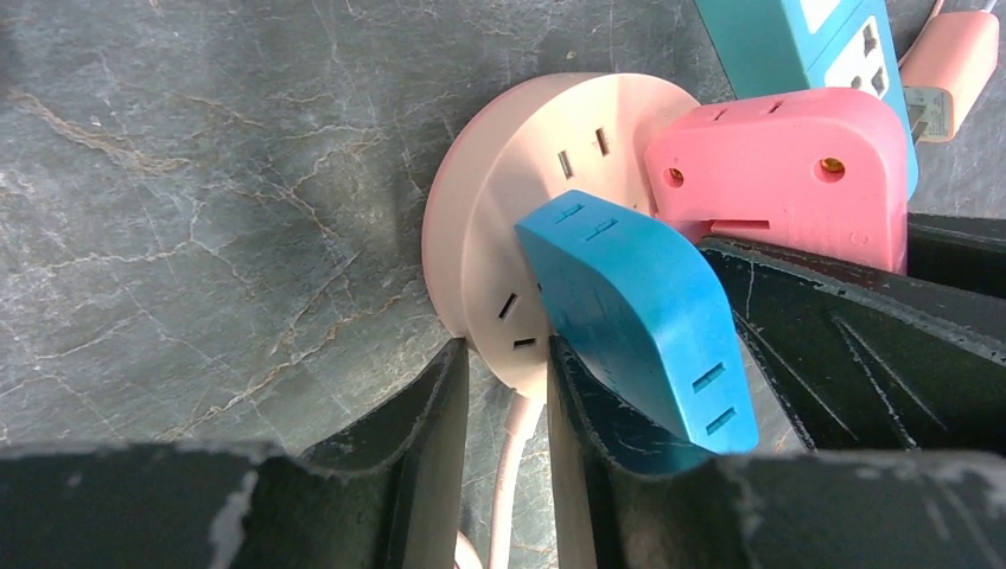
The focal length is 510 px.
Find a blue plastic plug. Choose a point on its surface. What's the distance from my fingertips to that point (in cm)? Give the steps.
Where the fingertips would meet: at (504, 350), depth ≈ 14.9 cm
Blue plastic plug: at (637, 307), depth ≈ 8.8 cm
Ahead = object depth - fingertip depth = 8.8 - 14.9 = -6.1 cm
Right of the fingertips ≈ 2.4 cm
Down from the fingertips ≈ -1.5 cm
Straight-line distance = √(ahead² + right² + down²) = √((-6.1)² + 2.4² + (-1.5)²) = 6.7 cm
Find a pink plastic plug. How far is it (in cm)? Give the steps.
Pixel: (777, 168)
Opposite edges: (770, 242), (794, 92)
Apparent size = √((794 - 770)² + (242 - 92)²) = 152 px
Physical size ≈ 3.4 cm
Distance from the camera = focal length × physical size / apparent size = 510 × 3.4 / 152 = 11.4 cm
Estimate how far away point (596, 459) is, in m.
0.068
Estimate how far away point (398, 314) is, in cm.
15.5
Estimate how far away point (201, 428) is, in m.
0.135
